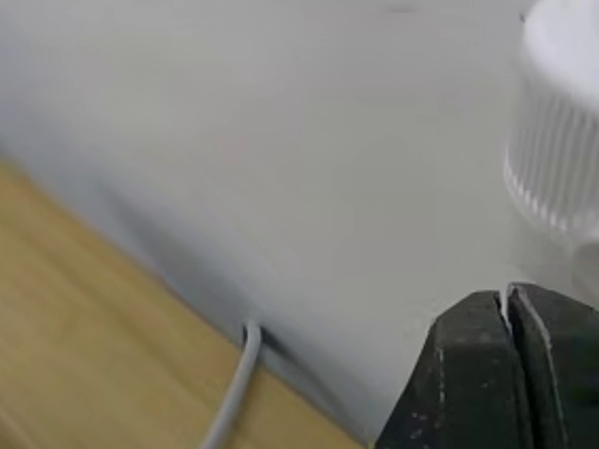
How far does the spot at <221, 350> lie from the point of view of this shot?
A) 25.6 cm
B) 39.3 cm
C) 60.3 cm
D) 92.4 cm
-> B
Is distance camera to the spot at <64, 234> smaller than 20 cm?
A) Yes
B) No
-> B
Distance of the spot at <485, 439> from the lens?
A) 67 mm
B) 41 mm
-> A
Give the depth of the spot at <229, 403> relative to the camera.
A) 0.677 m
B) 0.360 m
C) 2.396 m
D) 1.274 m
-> B
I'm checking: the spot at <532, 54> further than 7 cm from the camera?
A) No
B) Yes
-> B
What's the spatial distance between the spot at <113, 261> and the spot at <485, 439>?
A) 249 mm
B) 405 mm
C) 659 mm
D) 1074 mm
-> B
